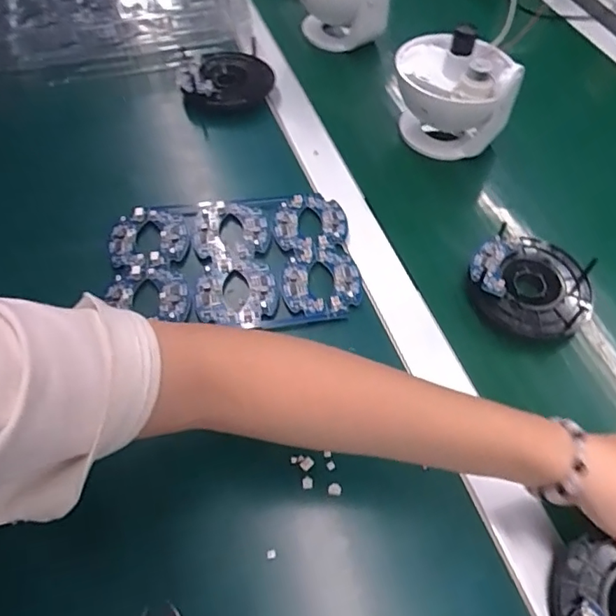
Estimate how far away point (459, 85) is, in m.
0.489
